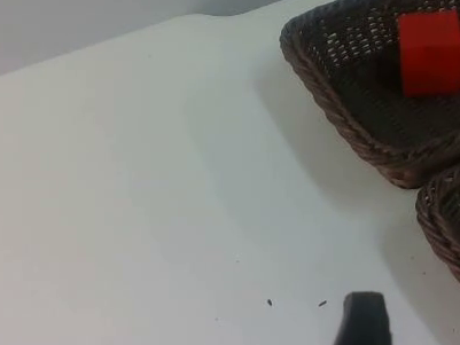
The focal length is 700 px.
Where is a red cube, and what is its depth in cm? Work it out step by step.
Location: (431, 41)
Edges: (428, 13), (434, 94)
Size in the image = √((434 − 428)² + (94 − 13)²) = 81 px
Real size ≈ 6.7 cm
Distance = focal length × real size / size in the image = 700 × 6.7 / 81 = 57.9 cm
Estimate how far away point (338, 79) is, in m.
0.62
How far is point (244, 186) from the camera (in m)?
0.57
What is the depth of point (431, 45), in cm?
55.5
